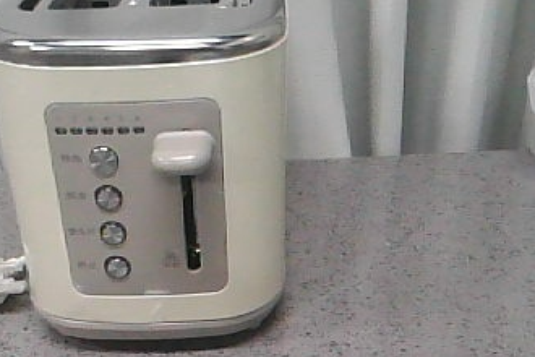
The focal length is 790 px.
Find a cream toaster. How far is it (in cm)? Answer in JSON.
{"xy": [135, 55], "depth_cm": 35.8}
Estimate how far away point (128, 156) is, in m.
0.382
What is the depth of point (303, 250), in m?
0.543
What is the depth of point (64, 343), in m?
0.468
